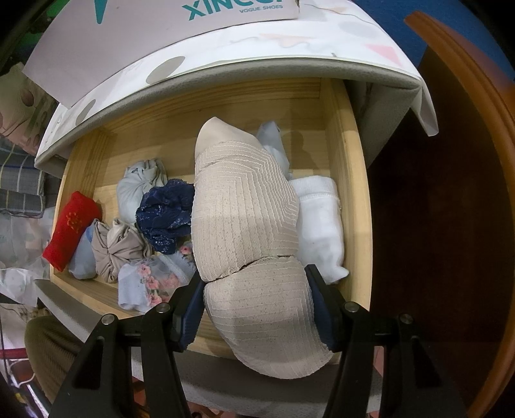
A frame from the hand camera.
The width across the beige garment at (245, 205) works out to 0.054 meters.
